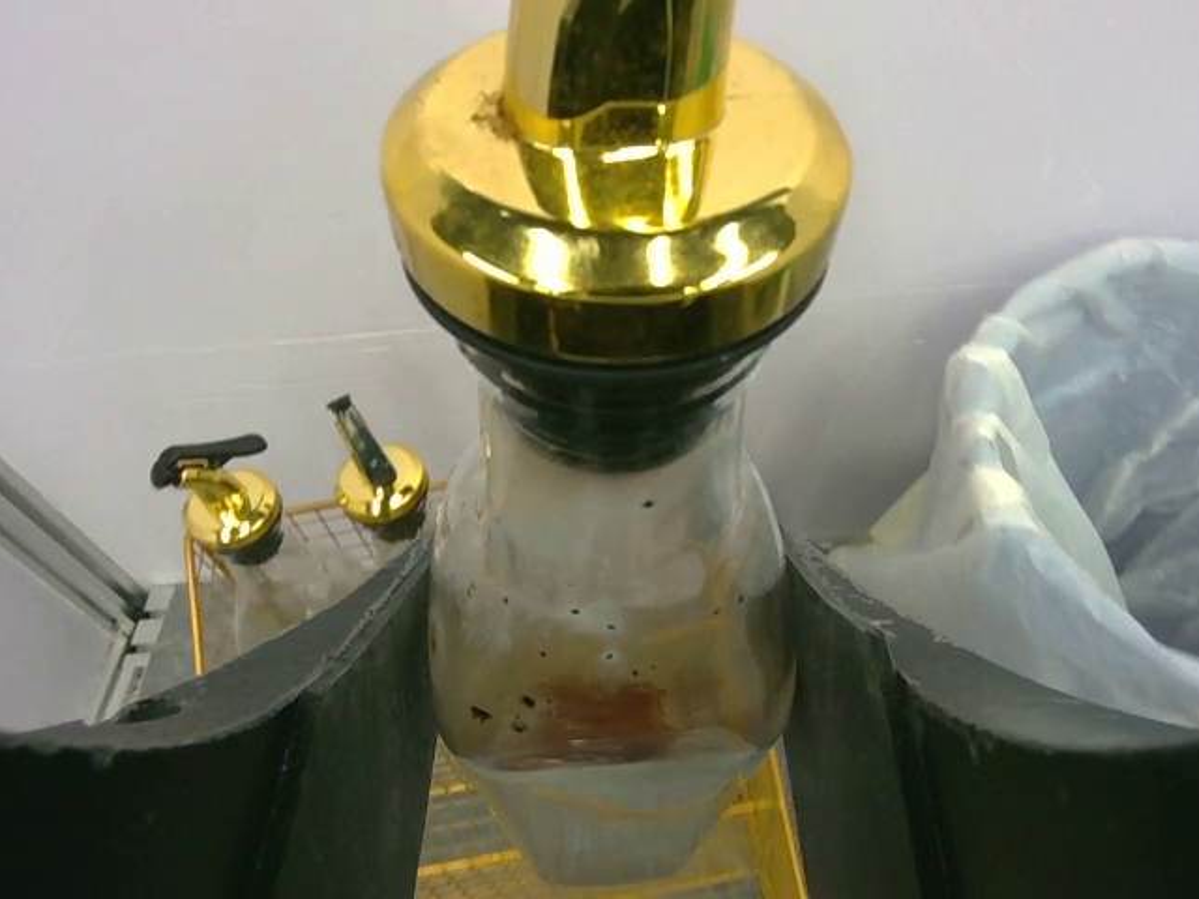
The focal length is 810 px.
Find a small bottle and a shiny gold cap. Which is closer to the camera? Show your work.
Small bottle: pixel (383, 478), depth ≈ 30.6 cm
Shiny gold cap: pixel (615, 158), depth ≈ 7.2 cm
Comparison: 7.2 < 30.6
Closer: shiny gold cap
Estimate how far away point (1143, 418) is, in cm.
42.4
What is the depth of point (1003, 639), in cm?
31.2
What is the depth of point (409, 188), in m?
0.073
